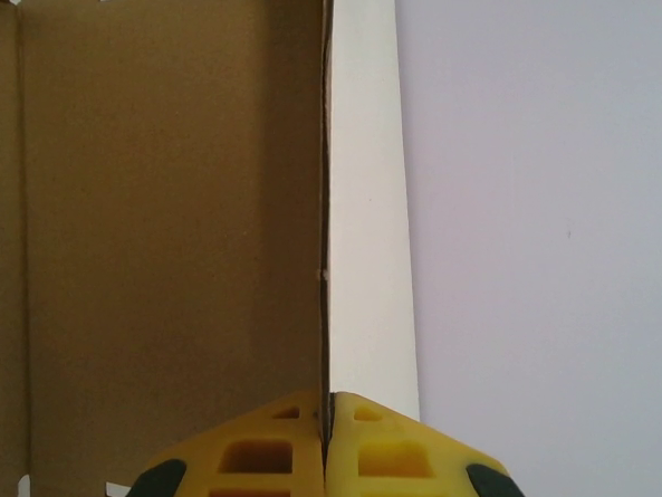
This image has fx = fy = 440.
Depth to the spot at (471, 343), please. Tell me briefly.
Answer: I'd say 533 mm.
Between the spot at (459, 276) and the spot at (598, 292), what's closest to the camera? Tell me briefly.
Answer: I'd say the spot at (598, 292).
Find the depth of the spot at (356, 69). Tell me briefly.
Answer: Looks like 403 mm.
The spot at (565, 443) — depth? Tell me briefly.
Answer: Somewhere near 497 mm.
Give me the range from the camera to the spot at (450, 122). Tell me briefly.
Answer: Maybe 491 mm.
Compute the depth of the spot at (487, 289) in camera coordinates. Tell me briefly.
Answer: 509 mm or so.
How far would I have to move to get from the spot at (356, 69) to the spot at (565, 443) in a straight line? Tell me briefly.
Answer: Somewhere around 471 mm.
